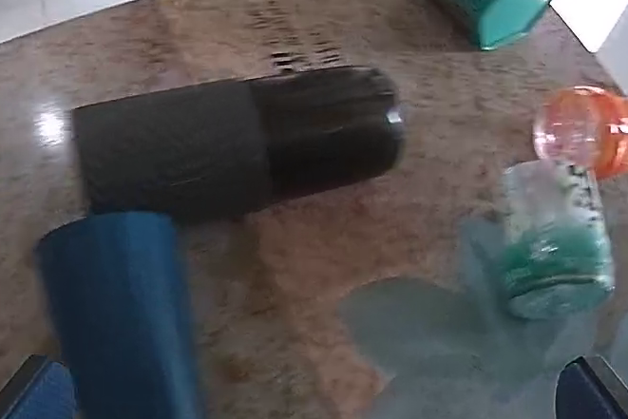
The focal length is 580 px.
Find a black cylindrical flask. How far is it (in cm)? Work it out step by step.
Location: (238, 151)
Endpoints: (228, 79), (249, 213)
Size in pixels = √((249 - 228)² + (213 - 79)²) = 136 px
Real size ≈ 7.1 cm
Distance from the camera = focal length × real size / size in pixels = 580 × 7.1 / 136 = 30.3 cm
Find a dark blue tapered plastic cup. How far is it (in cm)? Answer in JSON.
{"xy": [126, 338], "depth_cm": 24.2}
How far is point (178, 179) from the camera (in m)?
0.277
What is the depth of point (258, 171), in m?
0.292
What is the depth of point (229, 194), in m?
0.292
